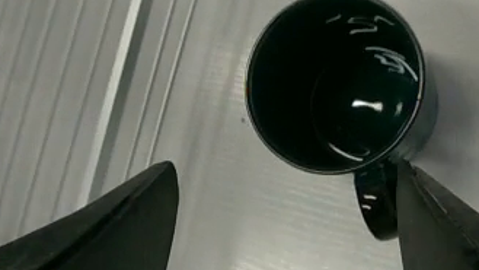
If this photo were flipped top-to-bottom, on which side of centre would the mug at x=342, y=97 be: right or left?
[A] right [B] left
[A]
If an object sitting exactly at the photo's centre swapped places with the mug at x=342, y=97, which way would the mug at x=342, y=97 move, right or left?
[A] right [B] left
[B]
If you were moving the rack at x=3, y=0 instead, would you move it right or left, as the camera sees it, to put it dead centre?
[A] left [B] right
[B]
